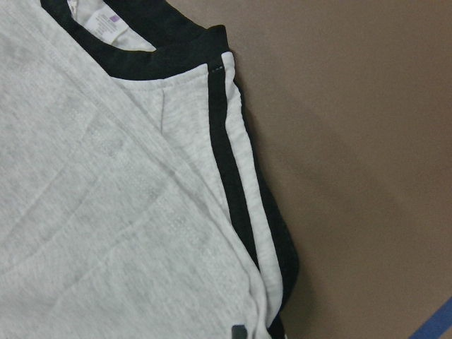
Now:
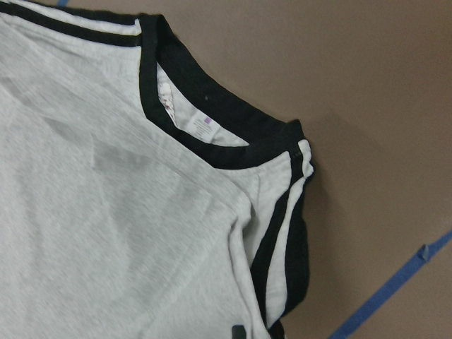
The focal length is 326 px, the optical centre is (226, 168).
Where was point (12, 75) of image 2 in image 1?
out of view
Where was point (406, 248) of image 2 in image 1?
[439, 287]
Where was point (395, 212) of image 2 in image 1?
[423, 233]
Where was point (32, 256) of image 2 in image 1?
out of view
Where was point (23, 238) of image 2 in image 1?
out of view
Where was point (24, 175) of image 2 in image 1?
out of view
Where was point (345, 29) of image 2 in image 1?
out of view
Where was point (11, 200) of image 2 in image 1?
out of view
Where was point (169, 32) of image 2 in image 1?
out of view
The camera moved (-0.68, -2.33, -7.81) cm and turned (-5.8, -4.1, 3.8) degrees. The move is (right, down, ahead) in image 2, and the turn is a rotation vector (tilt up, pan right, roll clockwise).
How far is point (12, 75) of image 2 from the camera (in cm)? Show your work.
Match in image 1: out of view, so can't triangulate
Depth by eye ≈ 33.8 cm
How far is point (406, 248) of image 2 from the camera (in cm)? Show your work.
Match in image 1: (439, 287)
Lens distortion: small
With the camera's turn undone = (439, 287) rotated by (5.8, 4.1, -3.8) degrees = (474, 241)
Shift in x = 474 - 406 = 68 px
Pixels from centre = 474 - 226 = 248 px
Depth = (focal length · move right - pixels from centre · move ahead) / shift = (326 · (-0.68) - 248 · (-7.81)) / 68 = (-221.68 - (-1936.88)) / 68 = 1715.2 / 68 = 25.2 cm
